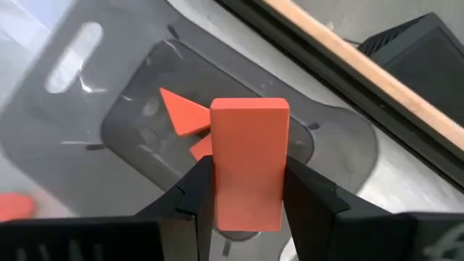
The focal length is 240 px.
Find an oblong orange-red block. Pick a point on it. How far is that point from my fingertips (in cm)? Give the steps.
Where the fingertips would meet: at (253, 169), depth: about 10.9 cm
Oblong orange-red block: at (248, 145), depth: about 8.9 cm
Forward = object depth - fingertip depth = 8.9 - 10.9 = -2.0 cm
Right of the fingertips: about -0.4 cm
Down from the fingertips: about -1.2 cm
Distance = sqrt(forward^2 + right^2 + down^2) = sqrt((-2.0)^2 + (-0.4)^2 + (-1.2)^2) = 2.4 cm
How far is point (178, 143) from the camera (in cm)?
22.0
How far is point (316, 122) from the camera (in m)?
0.21
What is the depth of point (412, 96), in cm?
19.9
